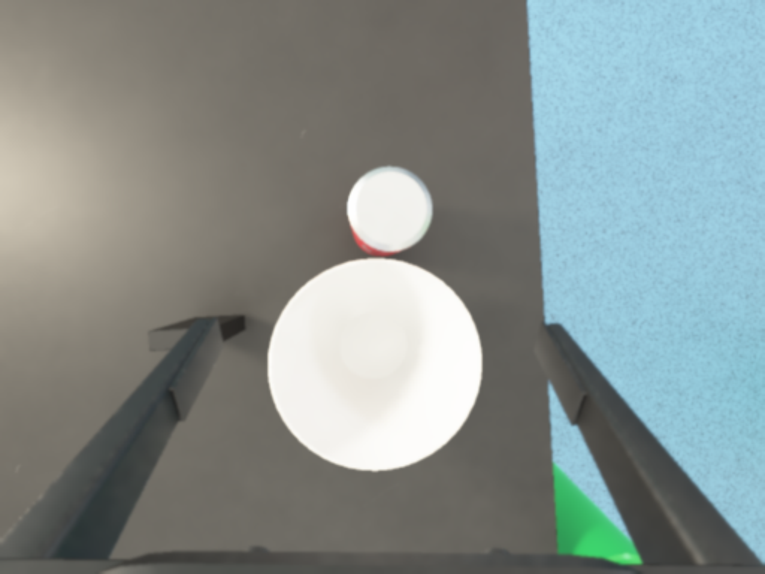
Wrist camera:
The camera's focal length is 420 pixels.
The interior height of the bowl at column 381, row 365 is 8.2 cm.
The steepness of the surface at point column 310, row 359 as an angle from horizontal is 58 deg.
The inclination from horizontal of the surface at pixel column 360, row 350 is 0 deg.
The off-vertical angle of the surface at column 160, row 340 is 89 deg.
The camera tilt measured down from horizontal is 86 deg.
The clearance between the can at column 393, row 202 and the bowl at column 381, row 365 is 0.5 cm.
